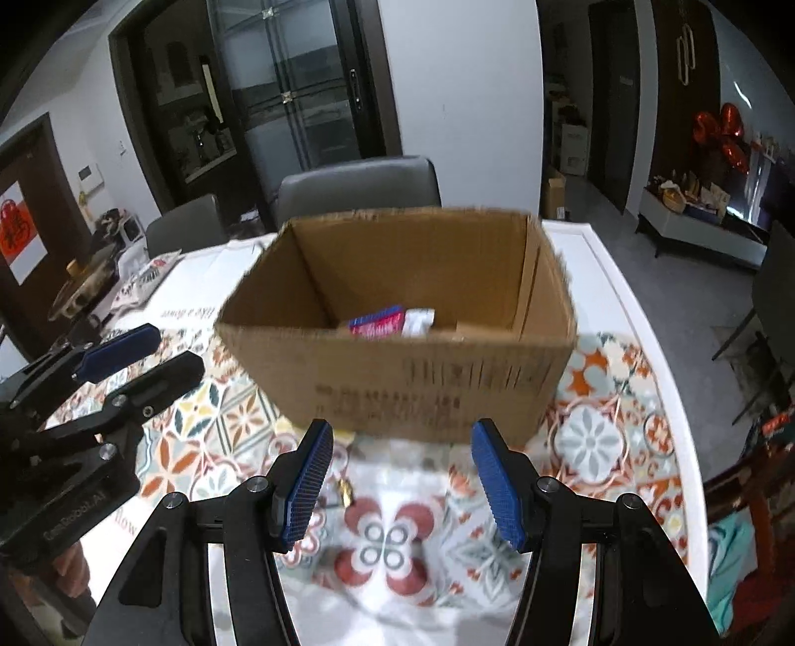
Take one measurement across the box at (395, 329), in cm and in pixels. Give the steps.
True size: about 19.6 cm
Opposite edges: (390, 436), (402, 210)
Size in the image = sqrt((402 - 390)^2 + (436 - 210)^2) = 226 px
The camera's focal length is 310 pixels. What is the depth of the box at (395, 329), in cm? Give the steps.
Depth = focal length * true size / size in the image = 310 * 19.6 / 226 = 26.9 cm
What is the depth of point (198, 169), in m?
1.663
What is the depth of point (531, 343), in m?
0.140
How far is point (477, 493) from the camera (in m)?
0.229
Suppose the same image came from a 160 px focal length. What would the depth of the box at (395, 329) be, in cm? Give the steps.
Depth = focal length * true size / size in the image = 160 * 19.6 / 226 = 13.9 cm
